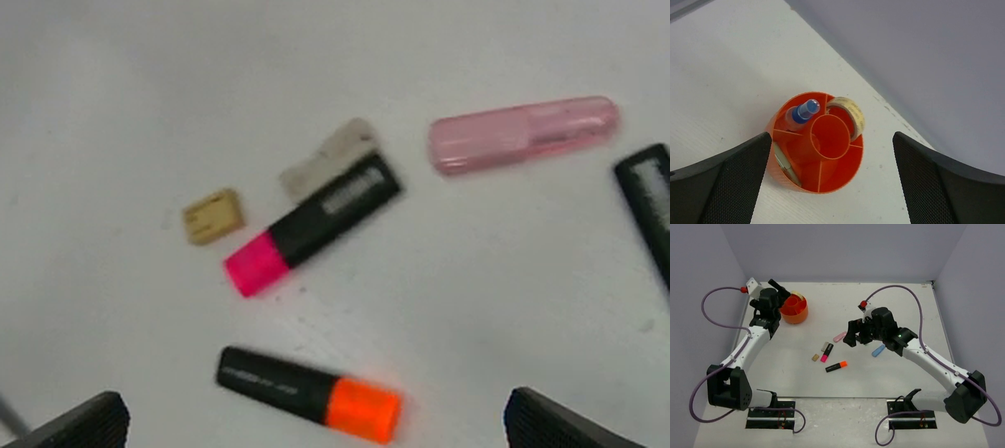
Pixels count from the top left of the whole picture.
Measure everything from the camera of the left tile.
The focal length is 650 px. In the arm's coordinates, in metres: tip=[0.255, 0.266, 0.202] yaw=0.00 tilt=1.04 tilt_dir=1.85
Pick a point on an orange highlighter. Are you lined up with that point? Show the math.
Orange highlighter: pixel (309, 392)
Spot straight below the gripper: (483, 383)
Offset right in the picture ~ -0.085 m
Offset up in the picture ~ -0.004 m
Picture right, in the arm's axes = (cos(yaw), sin(yaw)) = (cos(0.00), sin(0.00)) = (1.000, 0.000)
Picture up, in the arm's axes = (-sin(yaw), cos(yaw)) = (0.000, 1.000)
Move = offset right * picture right + offset up * picture up = -0.085 * (1.000, 0.000) + (-0.004) * (0.000, 1.000) = (-0.085, -0.004) m
Target = tip + move = (0.255, 0.266) + (-0.085, -0.004) = (0.170, 0.262) m
Length of the move = sqrt((-0.085)**2 + (-0.004)**2) = 0.085 m
Lined up (within 0.02 m)? 0.085 >= 0.02, so no
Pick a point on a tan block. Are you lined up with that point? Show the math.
Tan block: pixel (213, 215)
Spot straight below the gripper: (483, 383)
Offset right in the picture ~ -0.145 m
Offset up in the picture ~ 0.095 m
Picture right, in the arm's axes = (cos(yaw), sin(yaw)) = (cos(0.00), sin(0.00)) = (1.000, 0.000)
Picture up, in the arm's axes = (-sin(yaw), cos(yaw)) = (0.000, 1.000)
Move = offset right * picture right + offset up * picture up = -0.145 * (1.000, 0.000) + 0.095 * (0.000, 1.000) = (-0.145, 0.095) m
Target = tip + move = (0.255, 0.266) + (-0.145, 0.095) = (0.110, 0.361) m
Length of the move = sqrt((-0.145)**2 + 0.095**2) = 0.173 m
Lined up (within 0.02 m)? 0.173 >= 0.02, so no
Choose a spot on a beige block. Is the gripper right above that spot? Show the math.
Beige block: pixel (325, 157)
Spot straight below the gripper: (483, 383)
Offset right in the picture ~ -0.075 m
Offset up in the picture ~ 0.118 m
Picture right, in the arm's axes = (cos(yaw), sin(yaw)) = (cos(0.00), sin(0.00)) = (1.000, 0.000)
Picture up, in the arm's axes = (-sin(yaw), cos(yaw)) = (0.000, 1.000)
Move = offset right * picture right + offset up * picture up = -0.075 * (1.000, 0.000) + 0.118 * (0.000, 1.000) = (-0.075, 0.118) m
Target = tip + move = (0.255, 0.266) + (-0.075, 0.118) = (0.180, 0.384) m
Length of the move = sqrt((-0.075)**2 + 0.118**2) = 0.140 m
Lined up (within 0.02 m)? 0.140 >= 0.02, so no
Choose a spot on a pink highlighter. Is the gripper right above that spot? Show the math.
Pink highlighter: pixel (312, 223)
Spot straight below the gripper: (483, 383)
Offset right in the picture ~ -0.082 m
Offset up in the picture ~ 0.083 m
Picture right, in the arm's axes = (cos(yaw), sin(yaw)) = (cos(0.00), sin(0.00)) = (1.000, 0.000)
Picture up, in the arm's axes = (-sin(yaw), cos(yaw)) = (0.000, 1.000)
Move = offset right * picture right + offset up * picture up = -0.082 * (1.000, 0.000) + 0.083 * (0.000, 1.000) = (-0.082, 0.083) m
Target = tip + move = (0.255, 0.266) + (-0.082, 0.083) = (0.173, 0.349) m
Length of the move = sqrt((-0.082)**2 + 0.083**2) = 0.117 m
Lined up (within 0.02 m)? 0.117 >= 0.02, so no
